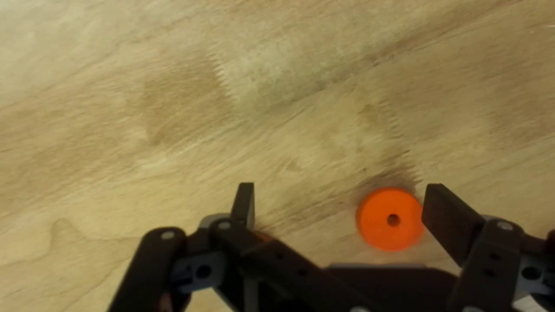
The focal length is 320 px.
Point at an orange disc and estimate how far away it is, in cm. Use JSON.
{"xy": [390, 224], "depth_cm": 18.2}
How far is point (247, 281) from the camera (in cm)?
9.6
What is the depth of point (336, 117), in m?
0.185
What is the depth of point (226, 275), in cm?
11.7
